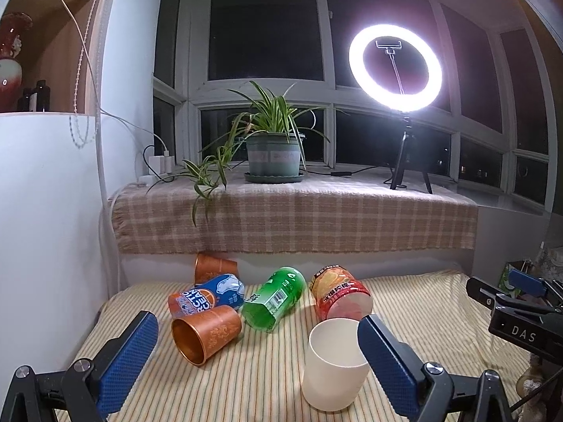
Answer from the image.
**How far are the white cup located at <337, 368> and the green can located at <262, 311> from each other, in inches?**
Going straight from the white cup located at <337, 368> to the green can located at <262, 311> covers 6.9 inches.

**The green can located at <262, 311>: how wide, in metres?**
The green can located at <262, 311> is approximately 0.058 metres in width.

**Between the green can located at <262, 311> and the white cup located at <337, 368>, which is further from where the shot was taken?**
Of the white cup located at <337, 368> and the green can located at <262, 311>, the one with the larger depth is the green can.

